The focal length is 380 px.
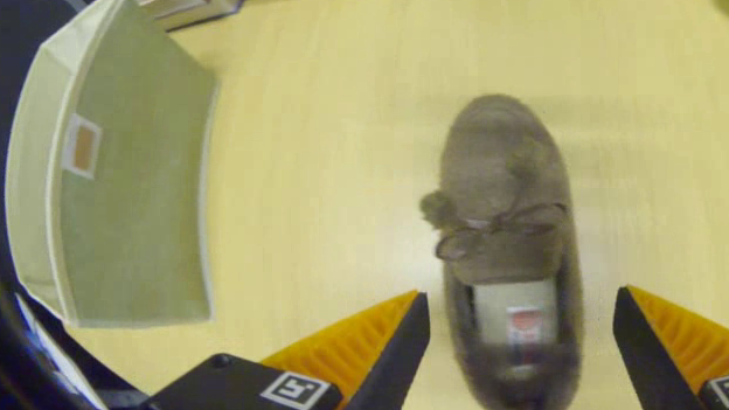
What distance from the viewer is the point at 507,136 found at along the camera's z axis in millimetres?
206

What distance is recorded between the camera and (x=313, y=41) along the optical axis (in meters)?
0.335

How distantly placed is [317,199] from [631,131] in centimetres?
25.7

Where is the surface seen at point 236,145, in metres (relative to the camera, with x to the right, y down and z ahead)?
(-0.122, -0.054, 0.330)

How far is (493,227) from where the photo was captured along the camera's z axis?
0.616ft

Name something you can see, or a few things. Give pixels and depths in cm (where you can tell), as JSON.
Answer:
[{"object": "brown fuzzy moccasin shoe", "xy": [506, 247], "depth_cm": 18.3}, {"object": "wooden table", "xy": [692, 119], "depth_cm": 21.8}, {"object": "green storage box", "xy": [120, 187]}]

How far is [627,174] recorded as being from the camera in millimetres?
229

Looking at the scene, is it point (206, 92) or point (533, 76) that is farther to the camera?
point (206, 92)

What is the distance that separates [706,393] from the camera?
5.1 centimetres

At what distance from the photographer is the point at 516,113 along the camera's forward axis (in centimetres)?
21.5

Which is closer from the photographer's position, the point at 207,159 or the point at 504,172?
the point at 504,172

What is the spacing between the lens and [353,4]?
338 mm

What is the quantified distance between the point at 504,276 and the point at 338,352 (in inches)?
4.08

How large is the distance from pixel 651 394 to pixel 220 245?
317 millimetres

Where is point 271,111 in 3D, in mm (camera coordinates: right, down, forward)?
(-89, -89, 327)

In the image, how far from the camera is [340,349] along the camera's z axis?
0.118 metres

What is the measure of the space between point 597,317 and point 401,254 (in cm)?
14.7

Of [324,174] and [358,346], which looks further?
[324,174]
